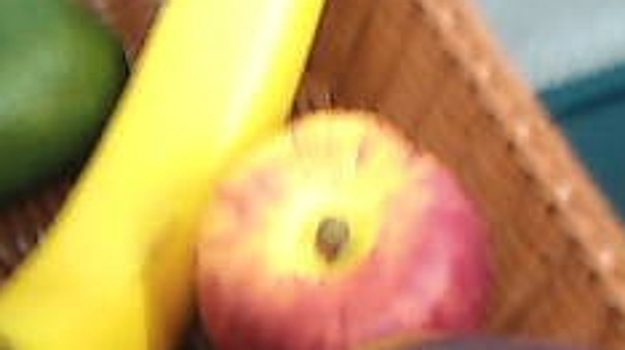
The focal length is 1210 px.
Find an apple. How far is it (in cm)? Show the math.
Position in the image: (343, 241)
Opposite edges: (199, 286), (467, 196)
Size in pixels = √((467 − 199)² + (286 − 196)²) = 283 px
Physical size ≈ 6.3 cm
Depth = focal length × physical size / size in pixels = 1210 × 6.3 / 283 = 26.9 cm
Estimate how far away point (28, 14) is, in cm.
31.3
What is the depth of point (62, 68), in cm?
31.1
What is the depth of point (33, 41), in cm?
31.0
